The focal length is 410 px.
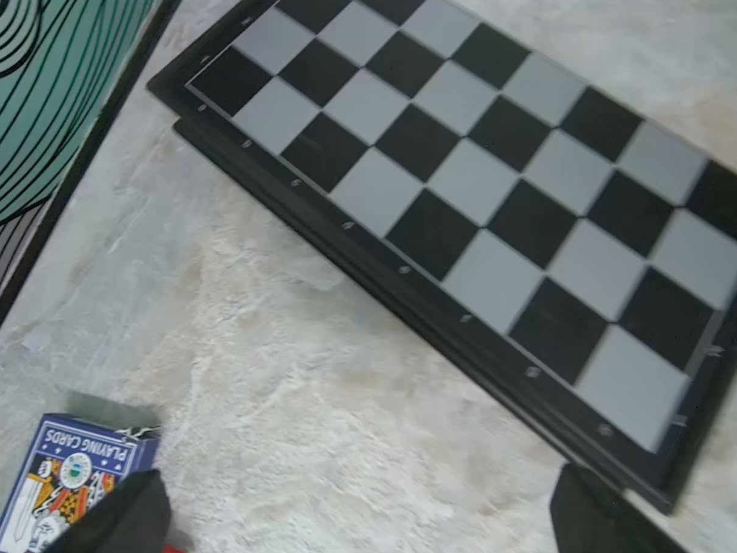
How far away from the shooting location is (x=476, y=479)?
8.96 inches

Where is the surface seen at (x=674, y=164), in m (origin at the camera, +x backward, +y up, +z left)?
(-0.236, 0.060, -0.175)

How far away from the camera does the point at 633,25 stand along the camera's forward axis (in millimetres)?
319

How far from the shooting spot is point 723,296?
0.21 meters

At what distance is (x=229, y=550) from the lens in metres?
0.22

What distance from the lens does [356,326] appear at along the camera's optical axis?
249mm

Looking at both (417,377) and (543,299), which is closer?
(543,299)

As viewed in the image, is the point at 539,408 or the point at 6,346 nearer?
the point at 539,408

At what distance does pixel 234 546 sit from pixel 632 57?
40.7 centimetres

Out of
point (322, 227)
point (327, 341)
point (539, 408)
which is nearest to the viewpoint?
point (539, 408)

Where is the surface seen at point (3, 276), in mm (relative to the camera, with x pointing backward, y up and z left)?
(-298, 0, 273)

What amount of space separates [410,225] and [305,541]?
0.17m

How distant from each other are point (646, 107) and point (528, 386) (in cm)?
22.7

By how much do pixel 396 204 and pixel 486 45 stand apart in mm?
123

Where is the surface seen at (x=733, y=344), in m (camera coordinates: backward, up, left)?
(-0.209, -0.031, -0.181)

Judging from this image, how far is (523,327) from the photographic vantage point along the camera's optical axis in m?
0.21

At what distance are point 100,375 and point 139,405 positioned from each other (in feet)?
0.10

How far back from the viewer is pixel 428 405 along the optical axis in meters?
0.24

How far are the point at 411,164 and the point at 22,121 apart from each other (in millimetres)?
283

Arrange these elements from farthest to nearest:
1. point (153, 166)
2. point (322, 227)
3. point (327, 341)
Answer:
1. point (153, 166)
2. point (327, 341)
3. point (322, 227)

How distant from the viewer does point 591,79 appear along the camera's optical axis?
0.998 feet

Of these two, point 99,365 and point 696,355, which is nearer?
point 696,355

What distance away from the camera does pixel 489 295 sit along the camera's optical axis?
215mm
